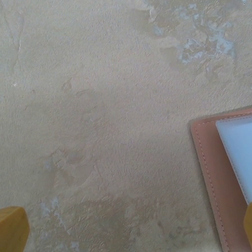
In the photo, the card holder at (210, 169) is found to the right of the gripper.
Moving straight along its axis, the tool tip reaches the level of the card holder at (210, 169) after 2.1 in.
